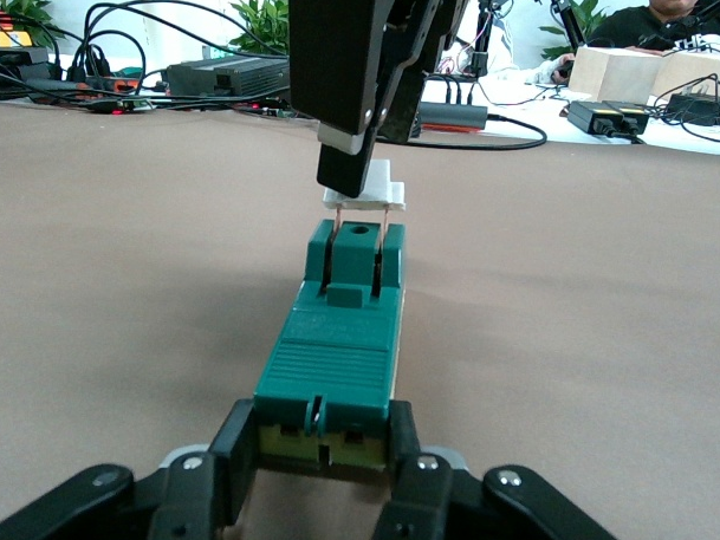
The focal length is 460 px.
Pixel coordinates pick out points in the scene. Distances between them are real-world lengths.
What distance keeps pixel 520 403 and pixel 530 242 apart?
6.31 inches

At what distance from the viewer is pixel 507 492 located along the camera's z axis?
10.3cm

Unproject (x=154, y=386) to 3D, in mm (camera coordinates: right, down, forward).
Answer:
(-82, 47, 182)

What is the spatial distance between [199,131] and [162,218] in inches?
10.47

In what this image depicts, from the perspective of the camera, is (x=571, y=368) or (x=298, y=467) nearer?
(x=298, y=467)

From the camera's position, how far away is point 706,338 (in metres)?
0.223

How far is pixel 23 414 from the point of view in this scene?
0.168 metres

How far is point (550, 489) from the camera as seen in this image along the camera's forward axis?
10.4cm

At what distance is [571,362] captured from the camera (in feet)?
0.670

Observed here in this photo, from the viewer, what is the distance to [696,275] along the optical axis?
11.00 inches

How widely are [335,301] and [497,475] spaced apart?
92mm

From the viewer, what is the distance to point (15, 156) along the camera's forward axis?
0.444 meters

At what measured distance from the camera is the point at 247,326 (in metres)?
0.219

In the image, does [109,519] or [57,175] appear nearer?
[109,519]

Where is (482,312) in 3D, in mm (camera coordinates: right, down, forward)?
(64, 22, 237)

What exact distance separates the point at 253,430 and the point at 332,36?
129mm

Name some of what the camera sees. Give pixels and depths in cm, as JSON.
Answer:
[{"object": "load switch", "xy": [332, 351], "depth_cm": 15.9}]

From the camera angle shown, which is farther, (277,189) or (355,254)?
(277,189)
